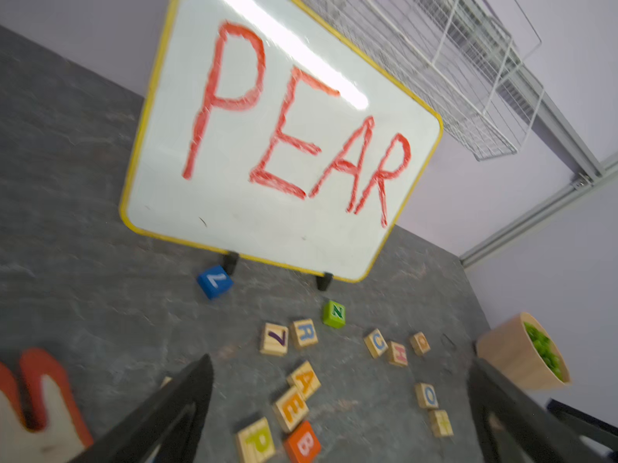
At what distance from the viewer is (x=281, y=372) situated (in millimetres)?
323

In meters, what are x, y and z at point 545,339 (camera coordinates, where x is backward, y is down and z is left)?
(-0.513, 0.215, -0.502)

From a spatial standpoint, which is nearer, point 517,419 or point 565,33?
point 517,419

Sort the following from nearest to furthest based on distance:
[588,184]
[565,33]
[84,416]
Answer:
1. [84,416]
2. [565,33]
3. [588,184]

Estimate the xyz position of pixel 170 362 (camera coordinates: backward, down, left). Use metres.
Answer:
(-0.273, 0.123, 0.138)

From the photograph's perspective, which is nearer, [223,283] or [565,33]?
[223,283]

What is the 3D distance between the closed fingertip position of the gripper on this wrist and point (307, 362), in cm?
26.2

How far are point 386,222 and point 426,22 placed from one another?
316mm

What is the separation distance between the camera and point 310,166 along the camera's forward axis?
1.119 feet

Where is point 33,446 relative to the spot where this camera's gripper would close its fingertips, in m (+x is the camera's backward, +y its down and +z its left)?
(-0.093, 0.084, 0.190)

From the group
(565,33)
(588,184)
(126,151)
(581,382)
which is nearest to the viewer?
(126,151)

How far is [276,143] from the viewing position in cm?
31.1

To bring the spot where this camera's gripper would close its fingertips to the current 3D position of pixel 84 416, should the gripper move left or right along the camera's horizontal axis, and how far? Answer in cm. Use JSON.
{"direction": "left", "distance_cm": 18.8}

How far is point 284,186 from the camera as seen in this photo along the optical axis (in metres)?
0.340

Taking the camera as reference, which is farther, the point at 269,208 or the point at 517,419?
the point at 269,208

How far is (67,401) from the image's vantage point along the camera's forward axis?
214 millimetres

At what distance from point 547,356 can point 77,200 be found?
0.814 metres

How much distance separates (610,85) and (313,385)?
0.775 m

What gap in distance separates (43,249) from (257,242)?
0.207 m

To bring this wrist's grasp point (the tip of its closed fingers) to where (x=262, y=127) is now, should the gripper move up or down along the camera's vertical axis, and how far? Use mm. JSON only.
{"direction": "up", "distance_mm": 160}

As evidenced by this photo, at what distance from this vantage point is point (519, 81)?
439 millimetres

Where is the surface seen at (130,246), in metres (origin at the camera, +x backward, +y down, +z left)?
(-0.315, 0.016, 0.203)

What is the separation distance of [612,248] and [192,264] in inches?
35.03

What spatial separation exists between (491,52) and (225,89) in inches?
17.28

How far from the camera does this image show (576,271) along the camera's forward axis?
0.602 m

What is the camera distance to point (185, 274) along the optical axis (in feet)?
1.084

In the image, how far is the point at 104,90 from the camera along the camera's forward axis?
0.428 meters
